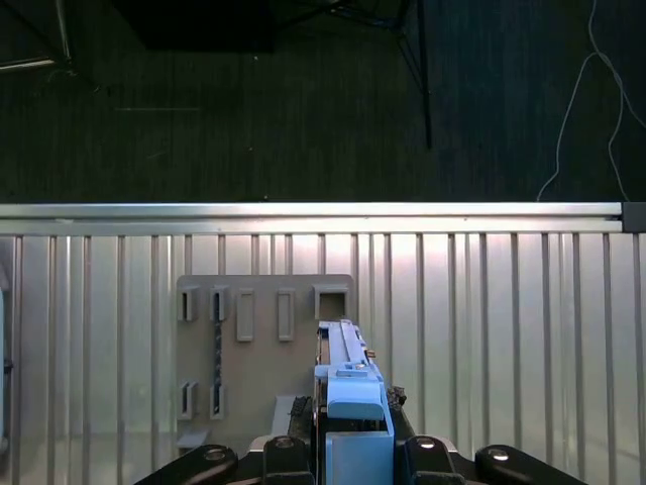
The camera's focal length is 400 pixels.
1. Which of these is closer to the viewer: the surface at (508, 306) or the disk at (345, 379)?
the disk at (345, 379)
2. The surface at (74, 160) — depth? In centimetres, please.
about 126 cm
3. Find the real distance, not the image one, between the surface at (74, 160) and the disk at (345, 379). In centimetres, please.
about 141 cm
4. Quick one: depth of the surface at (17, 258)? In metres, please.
about 0.47 m
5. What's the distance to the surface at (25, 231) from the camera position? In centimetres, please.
about 46 cm
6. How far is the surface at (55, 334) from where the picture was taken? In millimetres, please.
about 465 mm
